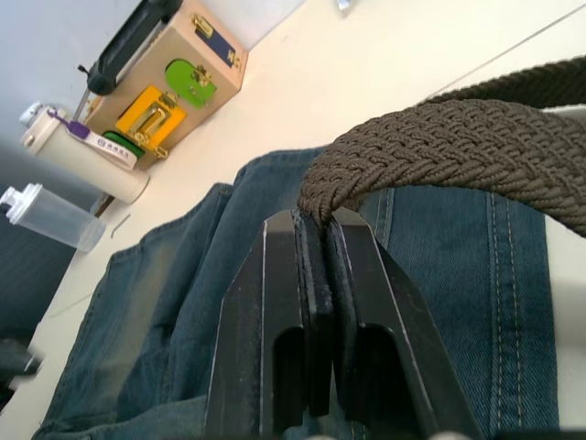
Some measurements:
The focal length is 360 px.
Of the spot at pixel (88,403) and the braid at (439,146), the shallower in depth is the braid at (439,146).
Measured from the camera, the spot at pixel (64,368) is 43.5 cm away.
The camera sees the spot at pixel (539,346) at a depth of 13.3 cm.
As for the spot at pixel (94,82) and the spot at pixel (235,240), the farther away is the spot at pixel (94,82).
The spot at pixel (321,371) appears at a camera distance of 6.1 cm.
A straight line from the spot at pixel (475,118) to the braid at (439,146) would be 1.0 cm long.
From where the picture was taken, the spot at pixel (475,118) is about 7.6 cm away.
